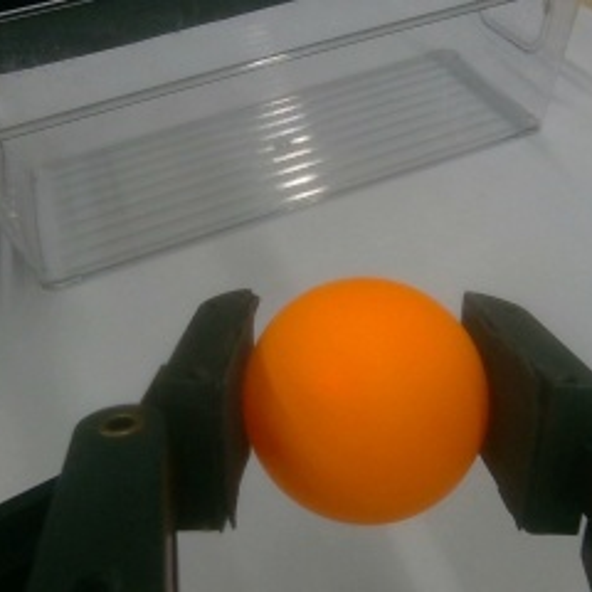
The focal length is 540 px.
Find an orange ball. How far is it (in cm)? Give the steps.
Position in the image: (363, 388)
Endpoints: (366, 279), (366, 521)
Size in pixels = 521 - 279 = 242 px
True size: about 3.6 cm
Depth = focal length * true size / size in pixels = 540 * 3.6 / 242 = 8.0 cm
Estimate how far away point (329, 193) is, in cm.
25.2
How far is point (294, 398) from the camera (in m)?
0.08
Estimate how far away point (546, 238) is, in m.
0.23
